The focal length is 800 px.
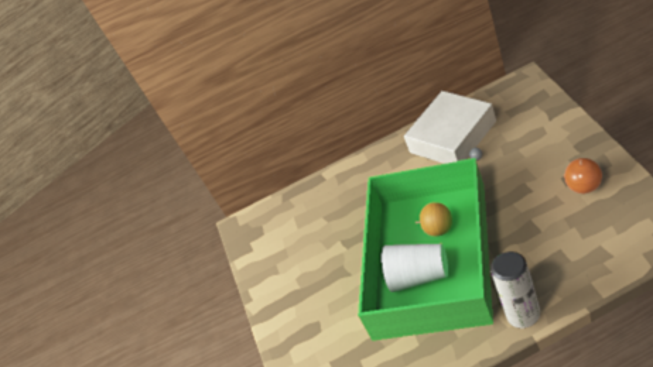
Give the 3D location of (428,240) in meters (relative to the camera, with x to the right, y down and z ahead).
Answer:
(0.182, 0.101, 1.404)

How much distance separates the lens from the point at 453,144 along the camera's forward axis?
148.2 centimetres

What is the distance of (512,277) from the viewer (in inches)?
44.55

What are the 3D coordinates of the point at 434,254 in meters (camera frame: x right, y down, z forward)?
(0.176, 0.116, 1.291)

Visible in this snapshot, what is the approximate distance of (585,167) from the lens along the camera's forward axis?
4.332 feet

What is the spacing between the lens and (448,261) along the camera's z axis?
1.357 m

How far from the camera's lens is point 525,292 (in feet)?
3.801

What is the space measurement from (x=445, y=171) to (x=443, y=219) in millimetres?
105

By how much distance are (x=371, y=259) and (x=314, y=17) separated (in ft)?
1.863

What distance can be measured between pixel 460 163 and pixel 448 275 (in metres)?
0.207

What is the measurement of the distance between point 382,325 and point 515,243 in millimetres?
270

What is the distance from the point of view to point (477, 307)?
1215 mm

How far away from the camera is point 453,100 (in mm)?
1566

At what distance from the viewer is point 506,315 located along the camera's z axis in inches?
48.11

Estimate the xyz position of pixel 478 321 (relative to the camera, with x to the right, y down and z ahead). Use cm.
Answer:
(23.9, 21.6, 124.2)

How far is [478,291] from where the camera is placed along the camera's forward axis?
1294 mm
